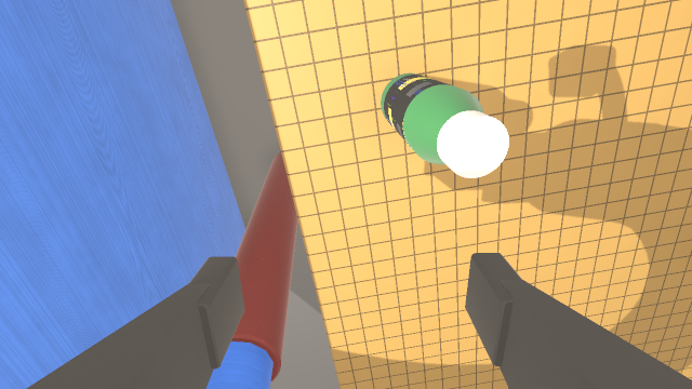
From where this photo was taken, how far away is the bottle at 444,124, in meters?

0.163

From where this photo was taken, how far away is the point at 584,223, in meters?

0.343

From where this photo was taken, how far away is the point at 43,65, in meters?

0.389

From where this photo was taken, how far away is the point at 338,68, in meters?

0.265

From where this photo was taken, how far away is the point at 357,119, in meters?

0.283

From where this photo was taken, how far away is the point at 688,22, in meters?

0.270

